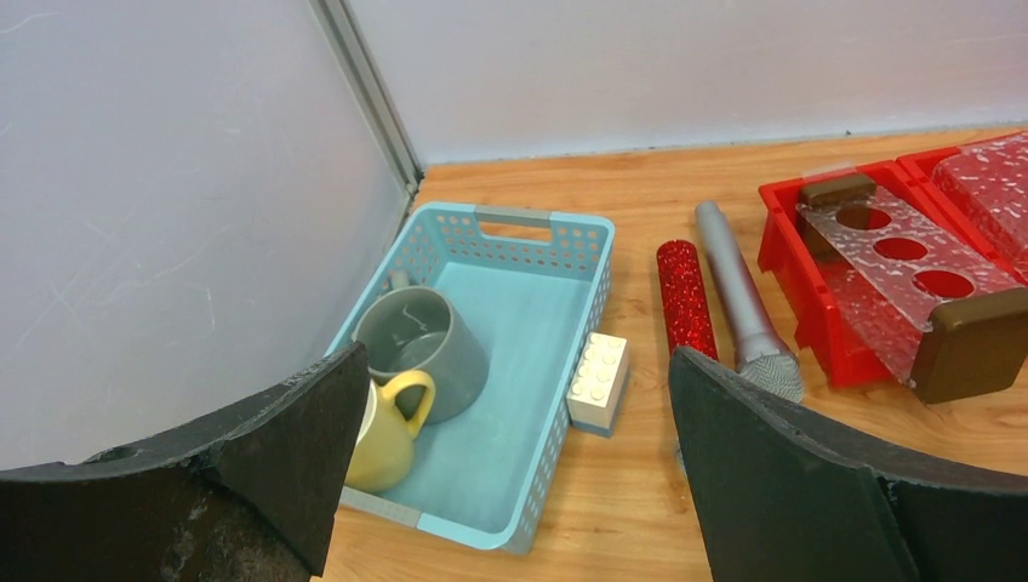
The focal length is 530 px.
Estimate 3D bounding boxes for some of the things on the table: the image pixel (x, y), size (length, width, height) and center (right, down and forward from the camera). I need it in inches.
- white toy brick: [594, 395], [2.6, 1.4, 2.5], [2.8, 3.1, 17.0] in

